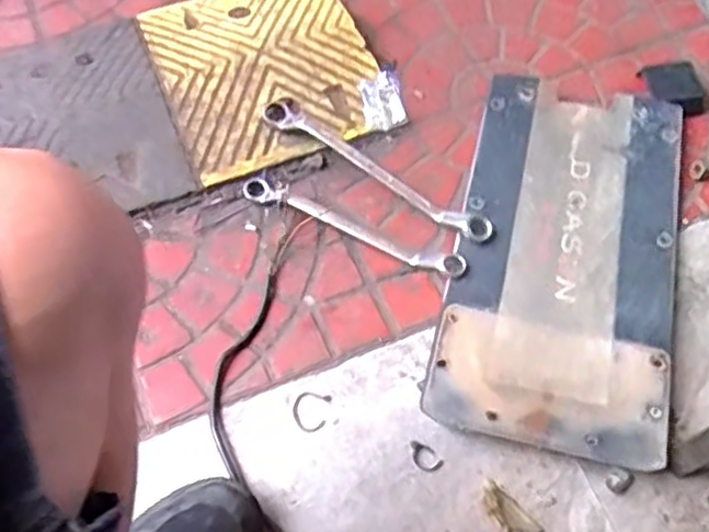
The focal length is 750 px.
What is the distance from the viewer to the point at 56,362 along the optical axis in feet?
0.902

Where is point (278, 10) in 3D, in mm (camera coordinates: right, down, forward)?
(-97, -328, 963)

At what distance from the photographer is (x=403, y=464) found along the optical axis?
0.685 m

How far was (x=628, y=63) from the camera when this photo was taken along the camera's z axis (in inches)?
37.20

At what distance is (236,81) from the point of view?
0.897 metres

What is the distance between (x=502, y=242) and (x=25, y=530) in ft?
1.897

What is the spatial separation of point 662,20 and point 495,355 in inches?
21.84

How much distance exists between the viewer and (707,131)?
2.872 feet

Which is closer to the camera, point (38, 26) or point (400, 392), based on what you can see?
point (400, 392)

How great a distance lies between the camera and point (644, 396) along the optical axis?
0.685 metres

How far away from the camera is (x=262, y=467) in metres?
0.681

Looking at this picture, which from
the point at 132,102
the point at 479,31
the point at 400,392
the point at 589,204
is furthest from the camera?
the point at 479,31

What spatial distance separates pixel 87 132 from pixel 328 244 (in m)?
0.309

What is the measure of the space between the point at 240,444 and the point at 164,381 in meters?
0.099

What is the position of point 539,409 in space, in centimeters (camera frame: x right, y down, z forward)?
(16.9, 13.1, 68.1)

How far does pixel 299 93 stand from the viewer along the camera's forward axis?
891 mm

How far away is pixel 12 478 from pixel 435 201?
617mm

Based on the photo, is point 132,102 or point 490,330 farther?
point 132,102

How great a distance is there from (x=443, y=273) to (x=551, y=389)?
157 millimetres

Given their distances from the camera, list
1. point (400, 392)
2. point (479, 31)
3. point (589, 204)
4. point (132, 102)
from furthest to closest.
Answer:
point (479, 31), point (132, 102), point (589, 204), point (400, 392)

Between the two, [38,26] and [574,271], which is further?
[38,26]

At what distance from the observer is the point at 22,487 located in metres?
0.276

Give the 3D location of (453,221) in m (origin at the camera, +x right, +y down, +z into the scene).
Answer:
(0.104, -0.048, 0.791)
